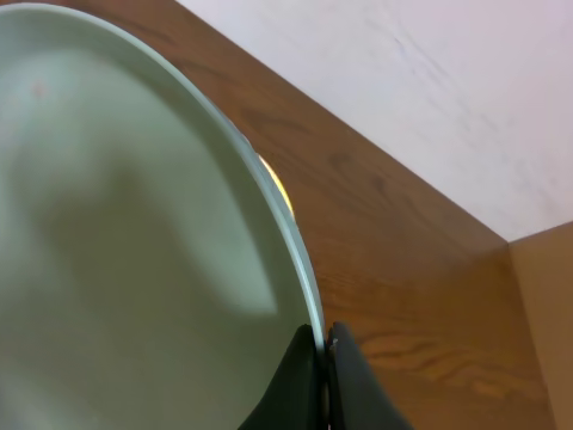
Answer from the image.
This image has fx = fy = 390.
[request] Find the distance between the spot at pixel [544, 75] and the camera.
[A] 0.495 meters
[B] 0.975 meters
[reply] A
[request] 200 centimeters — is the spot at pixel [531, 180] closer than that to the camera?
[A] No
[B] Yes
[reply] B
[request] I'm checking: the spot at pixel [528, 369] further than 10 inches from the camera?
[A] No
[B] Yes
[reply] B
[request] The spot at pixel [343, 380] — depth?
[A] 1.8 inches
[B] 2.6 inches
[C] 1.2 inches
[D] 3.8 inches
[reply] B
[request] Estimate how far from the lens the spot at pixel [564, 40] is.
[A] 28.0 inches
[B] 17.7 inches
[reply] B
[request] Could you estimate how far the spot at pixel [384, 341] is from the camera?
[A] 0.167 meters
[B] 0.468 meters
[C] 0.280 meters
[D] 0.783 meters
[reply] B
